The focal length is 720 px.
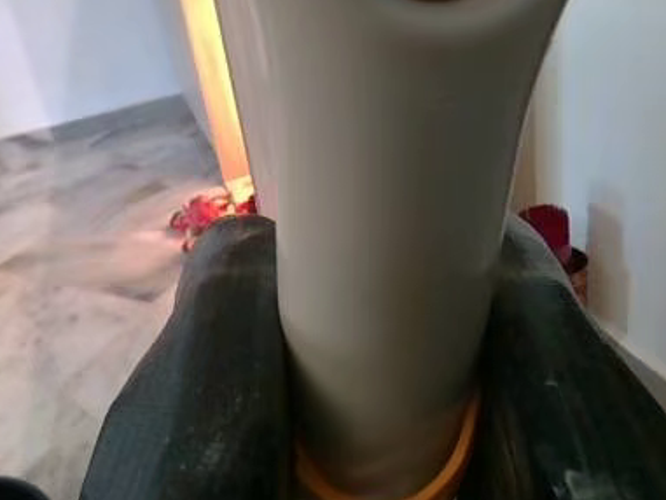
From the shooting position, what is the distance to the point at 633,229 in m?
1.072

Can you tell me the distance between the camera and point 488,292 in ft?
0.216

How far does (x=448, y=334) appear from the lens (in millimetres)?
64

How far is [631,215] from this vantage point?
1.066 meters

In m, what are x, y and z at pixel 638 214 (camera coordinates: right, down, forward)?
(0.445, -0.053, 1.048)

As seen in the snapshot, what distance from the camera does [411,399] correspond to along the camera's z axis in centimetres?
6.6

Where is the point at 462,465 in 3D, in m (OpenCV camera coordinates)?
(0.013, 0.021, 0.072)

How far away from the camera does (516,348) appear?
69 mm

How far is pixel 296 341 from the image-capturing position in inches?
2.63

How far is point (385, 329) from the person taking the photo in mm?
62

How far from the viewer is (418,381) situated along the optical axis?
65 millimetres
